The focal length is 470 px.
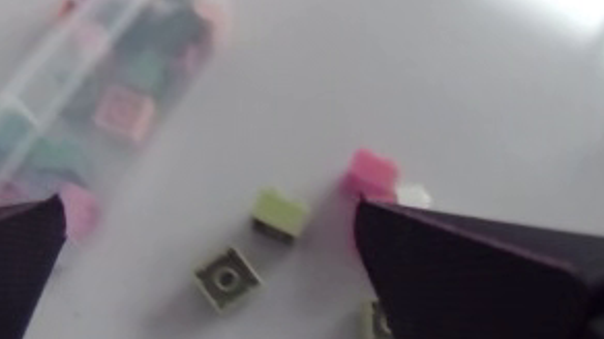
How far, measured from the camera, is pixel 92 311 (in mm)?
275

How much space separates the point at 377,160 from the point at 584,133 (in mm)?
219

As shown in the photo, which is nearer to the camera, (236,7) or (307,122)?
(307,122)

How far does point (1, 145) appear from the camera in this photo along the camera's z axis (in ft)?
0.443

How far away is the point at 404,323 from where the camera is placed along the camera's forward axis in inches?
3.81

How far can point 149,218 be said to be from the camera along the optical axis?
0.305m

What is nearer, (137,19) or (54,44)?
(54,44)

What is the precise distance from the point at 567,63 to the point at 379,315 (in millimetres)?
307

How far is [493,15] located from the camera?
413 millimetres

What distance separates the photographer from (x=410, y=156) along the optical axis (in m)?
0.344

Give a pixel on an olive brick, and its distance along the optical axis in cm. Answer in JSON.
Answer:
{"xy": [228, 278], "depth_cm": 27.9}

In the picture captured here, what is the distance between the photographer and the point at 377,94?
363mm

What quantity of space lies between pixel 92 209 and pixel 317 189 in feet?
0.498

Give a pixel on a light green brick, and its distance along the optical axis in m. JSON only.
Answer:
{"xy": [278, 216], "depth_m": 0.283}

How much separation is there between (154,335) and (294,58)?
23.3cm

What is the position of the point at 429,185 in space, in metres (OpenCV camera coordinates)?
(0.094, 0.013, 0.337)

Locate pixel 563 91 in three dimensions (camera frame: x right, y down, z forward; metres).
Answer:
(0.247, -0.059, 0.386)

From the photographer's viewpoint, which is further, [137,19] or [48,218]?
[137,19]

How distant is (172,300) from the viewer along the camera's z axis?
28.5 cm
